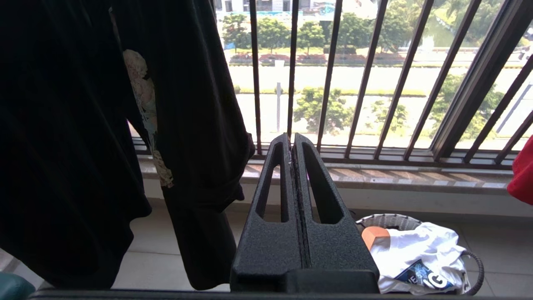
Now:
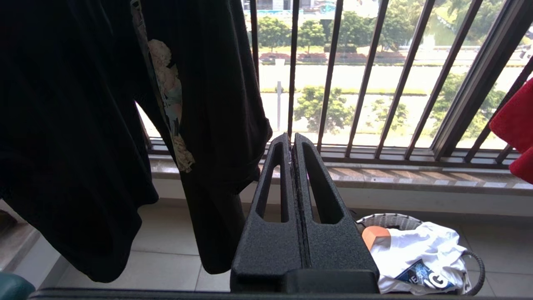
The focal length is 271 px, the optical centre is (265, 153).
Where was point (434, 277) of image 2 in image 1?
[434, 277]
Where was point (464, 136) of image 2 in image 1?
[463, 136]
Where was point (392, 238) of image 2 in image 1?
[391, 238]
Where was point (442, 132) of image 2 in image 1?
[441, 132]
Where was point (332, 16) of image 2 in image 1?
[331, 17]
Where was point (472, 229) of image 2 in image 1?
[472, 229]
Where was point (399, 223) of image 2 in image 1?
[398, 223]
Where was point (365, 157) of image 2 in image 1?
[365, 157]
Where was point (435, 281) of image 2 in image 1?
[435, 281]
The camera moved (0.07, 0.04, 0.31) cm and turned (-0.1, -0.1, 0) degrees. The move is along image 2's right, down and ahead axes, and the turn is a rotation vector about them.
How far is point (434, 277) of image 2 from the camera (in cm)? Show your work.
Match in image 1: (434, 277)
Lens distortion: small
Corrected for the turn = (434, 277) rotated by (0.1, 0.1, 0) degrees = (435, 277)
Shift in x = 435 - 434 = 1 px, too small to triangulate
Depth by eye ~ 73.8 cm
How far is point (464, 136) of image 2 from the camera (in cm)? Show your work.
Match in image 1: (463, 136)
Lens distortion: small
Corrected for the turn = (463, 136) rotated by (0.1, 0.1, 0) degrees = (464, 136)
Shift in x = 464 - 464 = 0 px, too small to triangulate
Depth by eye ~ 112.3 cm
